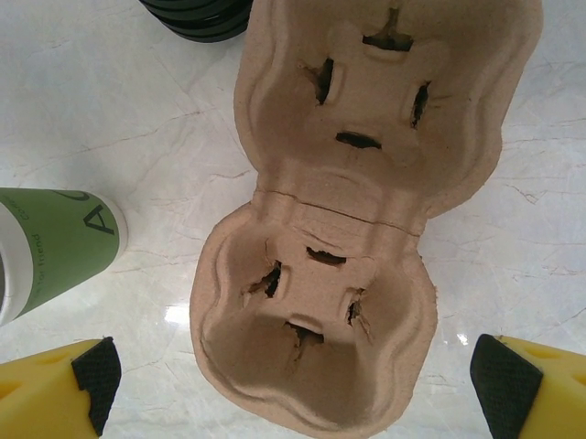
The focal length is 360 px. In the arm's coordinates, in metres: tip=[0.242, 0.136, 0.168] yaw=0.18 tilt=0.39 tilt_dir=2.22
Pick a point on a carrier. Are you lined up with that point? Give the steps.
Carrier: pixel (348, 183)
Going straight down, the gripper lands at: (328, 265)
Error right in the picture ~ 0.012 m
Error up in the picture ~ 0.044 m
Picture right, in the arm's axes = (cos(yaw), sin(yaw)) = (cos(0.18), sin(0.18)) = (0.984, 0.179)
Picture up, in the arm's axes = (-sin(yaw), cos(yaw)) = (-0.179, 0.984)
Move = error right * picture right + error up * picture up = 0.012 * (0.984, 0.179) + 0.044 * (-0.179, 0.984) = (0.004, 0.045) m
Goal = tip + move = (0.242, 0.136) + (0.004, 0.045) = (0.246, 0.181) m
Length of the move = sqrt(0.004**2 + 0.045**2) = 0.045 m
Lined up (within 0.02 m)? 0.045 >= 0.02, so no
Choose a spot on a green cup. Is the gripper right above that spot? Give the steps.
Green cup: pixel (56, 248)
Going straight down, the gripper lands at: (328, 265)
Error right in the picture ~ -0.154 m
Error up in the picture ~ 0.009 m
Picture right, in the arm's axes = (cos(yaw), sin(yaw)) = (cos(0.18), sin(0.18)) = (0.984, 0.179)
Picture up, in the arm's axes = (-sin(yaw), cos(yaw)) = (-0.179, 0.984)
Move = error right * picture right + error up * picture up = -0.154 * (0.984, 0.179) + 0.009 * (-0.179, 0.984) = (-0.153, -0.019) m
Goal = tip + move = (0.242, 0.136) + (-0.153, -0.019) = (0.089, 0.117) m
Length of the move = sqrt((-0.153)**2 + (-0.019)**2) = 0.154 m
Lined up (within 0.02 m)? 0.154 >= 0.02, so no
